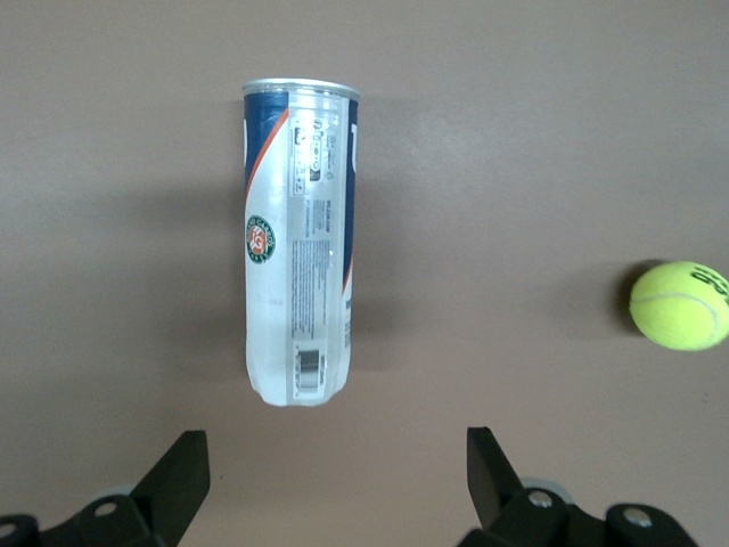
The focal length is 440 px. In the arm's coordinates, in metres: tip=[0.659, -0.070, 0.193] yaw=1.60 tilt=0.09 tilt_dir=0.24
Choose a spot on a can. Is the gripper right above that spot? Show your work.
Can: pixel (297, 238)
Going straight down, the gripper lands at: (345, 322)
Error right in the image: about -0.027 m
Error up in the image: about 0.060 m
Image right, in the arm's axes = (cos(yaw), sin(yaw)) = (cos(1.60), sin(1.60)) = (-0.029, 1.000)
Image up, in the arm's axes = (-sin(yaw), cos(yaw)) = (-1.000, -0.029)
Move = error right * image right + error up * image up = -0.027 * (-0.029, 1.000) + 0.060 * (-1.000, -0.029) = (-0.059, -0.029) m
Goal = tip + move = (0.659, -0.070) + (-0.059, -0.029) = (0.600, -0.099) m
Distance to move = sqrt((-0.059)^2 + (-0.029)^2) = 0.066 m
Lined up (within 0.02 m)? 0.066 >= 0.02, so no
